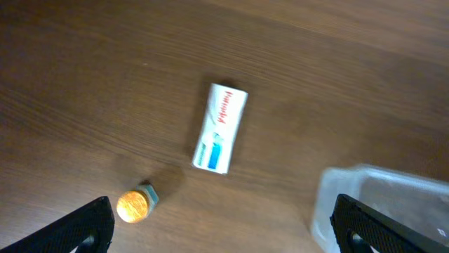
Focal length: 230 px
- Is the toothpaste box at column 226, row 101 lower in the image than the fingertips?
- No.
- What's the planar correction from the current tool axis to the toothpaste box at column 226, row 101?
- Go 2 mm right and 39 mm down.
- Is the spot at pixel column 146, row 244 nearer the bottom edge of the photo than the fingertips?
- Yes.
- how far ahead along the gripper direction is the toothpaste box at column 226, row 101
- It's 241 mm.
